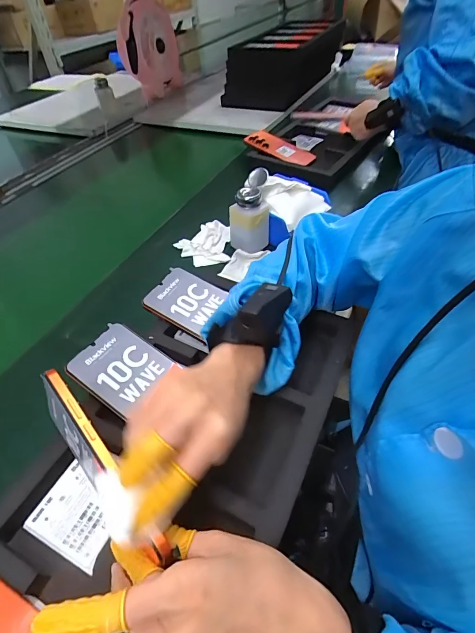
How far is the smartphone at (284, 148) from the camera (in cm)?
84.1
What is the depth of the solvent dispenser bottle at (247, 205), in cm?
58.7
